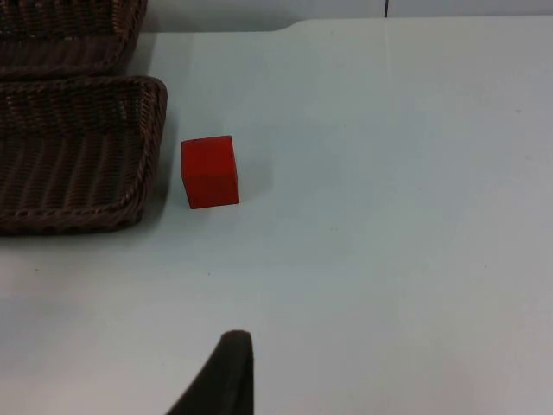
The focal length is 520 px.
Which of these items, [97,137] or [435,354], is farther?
[97,137]

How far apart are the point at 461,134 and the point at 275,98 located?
0.213 meters

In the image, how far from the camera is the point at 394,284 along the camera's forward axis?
450mm

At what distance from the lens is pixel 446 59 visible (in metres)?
0.650

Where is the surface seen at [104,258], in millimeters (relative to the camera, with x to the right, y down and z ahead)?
(-157, 33, 487)

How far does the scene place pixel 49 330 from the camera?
0.442 m

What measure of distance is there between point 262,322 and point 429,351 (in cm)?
13.3

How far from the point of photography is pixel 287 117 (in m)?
0.599

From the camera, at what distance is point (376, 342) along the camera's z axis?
0.418 meters

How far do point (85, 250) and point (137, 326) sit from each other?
0.102 metres

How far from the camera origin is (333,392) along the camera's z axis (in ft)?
1.295

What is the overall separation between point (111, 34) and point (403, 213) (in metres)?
0.462

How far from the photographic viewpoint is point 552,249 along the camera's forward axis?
0.465m

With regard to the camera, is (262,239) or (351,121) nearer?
(262,239)

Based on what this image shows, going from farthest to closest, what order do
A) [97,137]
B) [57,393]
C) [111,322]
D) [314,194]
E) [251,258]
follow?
[97,137], [314,194], [251,258], [111,322], [57,393]

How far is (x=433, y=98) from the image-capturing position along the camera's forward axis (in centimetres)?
60.5

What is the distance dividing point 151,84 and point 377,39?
0.312 metres

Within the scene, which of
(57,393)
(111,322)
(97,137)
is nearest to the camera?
(57,393)

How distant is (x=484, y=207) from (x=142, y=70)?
44.3 centimetres

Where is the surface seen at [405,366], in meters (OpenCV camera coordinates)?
(0.099, 0.110, 0.405)

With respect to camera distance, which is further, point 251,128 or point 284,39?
point 284,39

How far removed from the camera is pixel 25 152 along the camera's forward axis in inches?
22.24

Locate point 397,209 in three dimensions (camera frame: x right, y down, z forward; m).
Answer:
(0.116, -0.012, 0.503)
